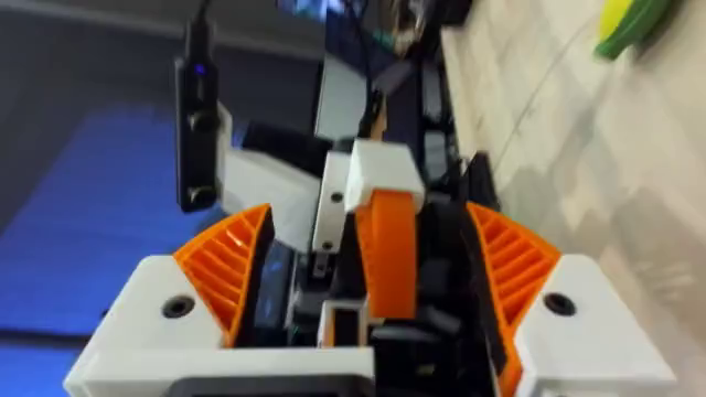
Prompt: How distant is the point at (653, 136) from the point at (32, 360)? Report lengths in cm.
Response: Approximately 254.9 cm

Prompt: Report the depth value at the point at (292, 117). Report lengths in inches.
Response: Approximately 111.7 in

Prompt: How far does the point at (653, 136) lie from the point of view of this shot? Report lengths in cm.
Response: Approximately 24.4 cm

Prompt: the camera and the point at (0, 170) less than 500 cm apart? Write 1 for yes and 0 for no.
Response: 1

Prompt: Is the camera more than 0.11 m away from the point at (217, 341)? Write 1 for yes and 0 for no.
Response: 1

